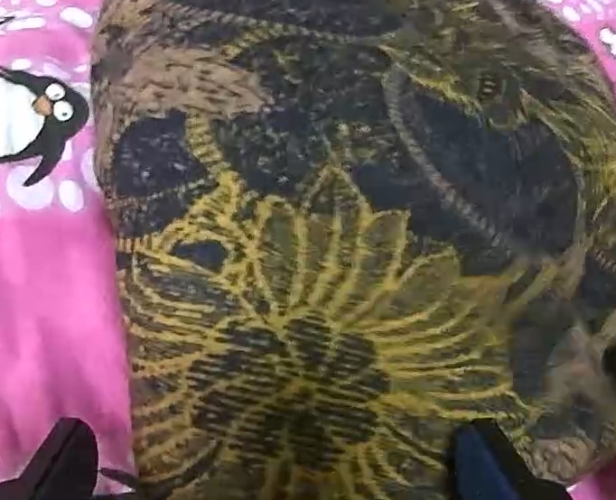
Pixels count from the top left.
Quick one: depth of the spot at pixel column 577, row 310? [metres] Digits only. 0.155
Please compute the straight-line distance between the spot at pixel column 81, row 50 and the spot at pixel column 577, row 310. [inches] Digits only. 7.6
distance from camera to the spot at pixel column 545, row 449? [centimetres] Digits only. 12.2
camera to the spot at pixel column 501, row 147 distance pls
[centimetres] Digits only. 14.6
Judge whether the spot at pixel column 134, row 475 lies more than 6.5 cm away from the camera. yes
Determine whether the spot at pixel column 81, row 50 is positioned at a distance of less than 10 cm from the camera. no
